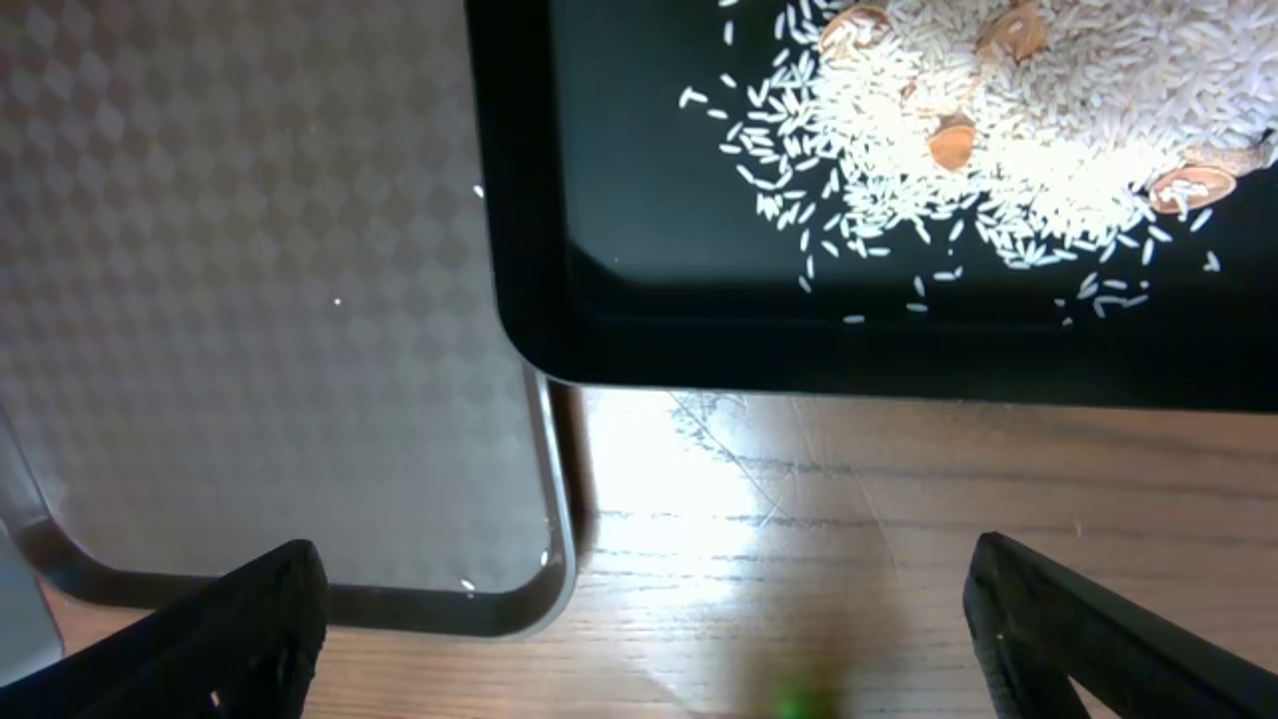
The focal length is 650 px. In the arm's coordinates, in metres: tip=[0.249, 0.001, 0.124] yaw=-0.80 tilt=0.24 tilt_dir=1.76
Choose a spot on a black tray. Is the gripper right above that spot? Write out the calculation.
Black tray: pixel (659, 300)
Where the gripper would land: (709, 362)
Error right in the image ≈ -0.019 m
Error up in the image ≈ 0.015 m
Image right, in the arm's axes = (cos(yaw), sin(yaw)) = (cos(-0.80), sin(-0.80)) = (0.697, -0.717)
Image up, in the arm's axes = (-sin(yaw), cos(yaw)) = (0.717, 0.697)
Move = error right × image right + error up × image up = -0.019 × (0.697, -0.717) + 0.015 × (0.717, 0.697) = (-0.002, 0.024) m
New position = tip + move = (0.249, 0.001) + (-0.002, 0.024) = (0.247, 0.025) m
Length of the move = √((-0.002)² + 0.024²) = 0.024 m
Lined up (within 0.02 m)? 0.024 ≥ 0.02, so no
